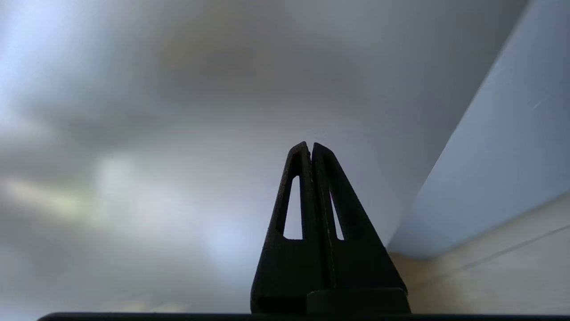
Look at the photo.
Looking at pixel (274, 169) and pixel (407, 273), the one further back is pixel (407, 273).
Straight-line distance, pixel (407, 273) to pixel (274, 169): 0.796 metres.
